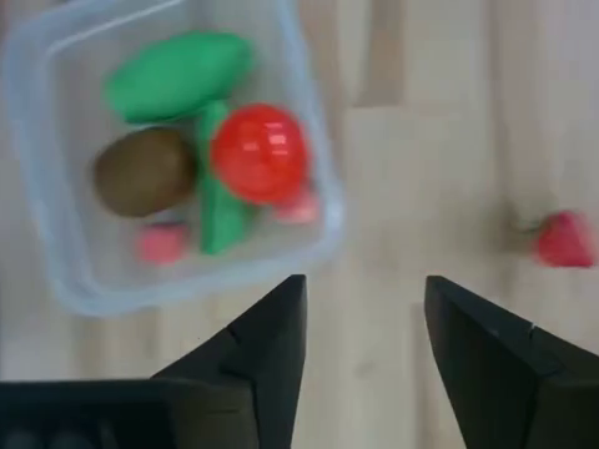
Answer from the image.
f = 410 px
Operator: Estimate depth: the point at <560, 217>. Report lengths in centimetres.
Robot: Estimated at 22.8 cm.
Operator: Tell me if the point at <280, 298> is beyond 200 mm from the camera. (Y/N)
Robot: N
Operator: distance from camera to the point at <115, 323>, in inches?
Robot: 12.0 in from the camera.
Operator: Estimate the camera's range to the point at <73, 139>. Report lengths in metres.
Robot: That's 0.307 m.
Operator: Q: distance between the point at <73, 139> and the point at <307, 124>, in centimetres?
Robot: approx 17.3 cm
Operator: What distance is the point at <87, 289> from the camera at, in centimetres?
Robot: About 31.0 cm from the camera.
